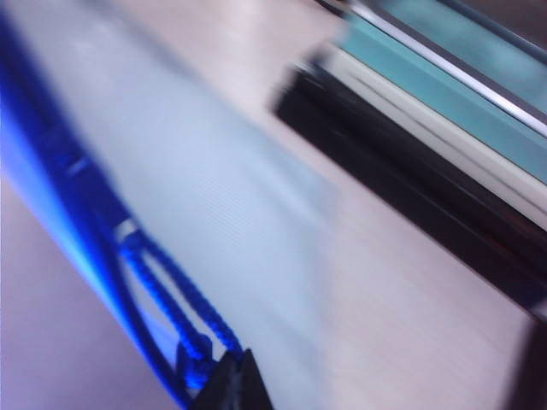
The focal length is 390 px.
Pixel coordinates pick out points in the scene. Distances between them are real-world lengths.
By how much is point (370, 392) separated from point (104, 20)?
399 millimetres

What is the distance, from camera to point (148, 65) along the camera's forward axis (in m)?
0.36

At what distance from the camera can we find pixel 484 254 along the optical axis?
12.29 inches

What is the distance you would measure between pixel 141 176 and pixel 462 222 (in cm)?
25.3

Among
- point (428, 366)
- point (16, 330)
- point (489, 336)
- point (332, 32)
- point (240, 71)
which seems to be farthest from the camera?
point (332, 32)

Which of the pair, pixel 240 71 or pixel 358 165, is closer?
pixel 358 165

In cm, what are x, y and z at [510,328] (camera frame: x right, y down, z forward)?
(17.8, 9.5, 29.8)

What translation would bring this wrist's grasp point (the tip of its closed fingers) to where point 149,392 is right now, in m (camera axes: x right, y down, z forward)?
(-0.059, 0.063, 0.111)

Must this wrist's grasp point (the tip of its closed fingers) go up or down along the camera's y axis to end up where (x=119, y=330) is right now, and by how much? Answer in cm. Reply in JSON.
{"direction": "down", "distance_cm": 3.5}

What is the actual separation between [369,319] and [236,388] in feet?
0.67

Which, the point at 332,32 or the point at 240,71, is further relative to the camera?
the point at 332,32

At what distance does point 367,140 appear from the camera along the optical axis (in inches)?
13.09

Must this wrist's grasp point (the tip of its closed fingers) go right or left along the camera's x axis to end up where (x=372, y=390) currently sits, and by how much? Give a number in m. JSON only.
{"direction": "right", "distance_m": 0.067}

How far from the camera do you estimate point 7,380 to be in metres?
0.19

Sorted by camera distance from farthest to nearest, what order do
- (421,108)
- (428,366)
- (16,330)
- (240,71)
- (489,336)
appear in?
(240,71)
(421,108)
(489,336)
(428,366)
(16,330)

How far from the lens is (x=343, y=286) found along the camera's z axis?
0.28 metres

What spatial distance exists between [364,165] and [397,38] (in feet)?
0.34

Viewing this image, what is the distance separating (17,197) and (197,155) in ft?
0.41

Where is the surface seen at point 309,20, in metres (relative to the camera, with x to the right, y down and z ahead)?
(0.040, -0.233, 0.494)

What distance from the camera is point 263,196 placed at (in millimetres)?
307

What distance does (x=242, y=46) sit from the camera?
42.0cm

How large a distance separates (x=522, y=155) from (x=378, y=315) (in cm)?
16.3

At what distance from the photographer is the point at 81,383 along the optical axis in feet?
0.66

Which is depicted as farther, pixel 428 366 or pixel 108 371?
pixel 428 366

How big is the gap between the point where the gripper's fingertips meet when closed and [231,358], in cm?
0.6

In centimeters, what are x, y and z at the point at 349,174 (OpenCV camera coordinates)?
(6.3, -2.6, 34.8)

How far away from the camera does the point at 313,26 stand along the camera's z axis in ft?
1.60
